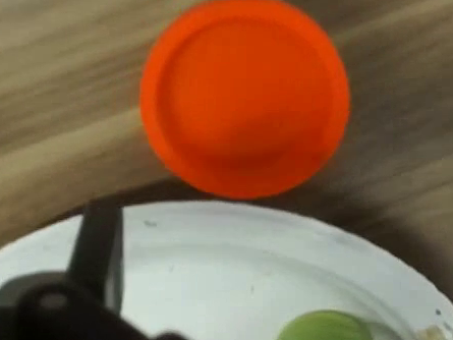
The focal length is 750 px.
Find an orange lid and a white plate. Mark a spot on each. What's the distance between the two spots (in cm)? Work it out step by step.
Orange lid: pixel (246, 81), depth ≈ 18.2 cm
White plate: pixel (233, 265), depth ≈ 25.7 cm
Difference across the image ≈ 5.9 cm
Depth difference = 25.7 − 18.2 = 7.5 cm
Total distance = √(difference across the image² + depth difference²) = √(5.9² + 7.5²) = 9.5 cm
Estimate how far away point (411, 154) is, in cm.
24.2
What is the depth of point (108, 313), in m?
0.11
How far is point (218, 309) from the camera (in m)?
0.27
